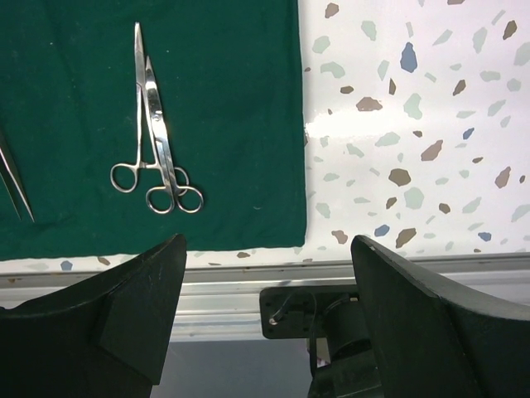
**Tool tip moves 8 centimeters along its heading. Still short of the tweezers afterwards? (Y/N)**
Y

**can u tell if the scissors at (147, 95) is left or right of gripper**
Left

**So how far away from us is the scissors at (147, 95) in this picture?**
Approximately 26.0 centimeters

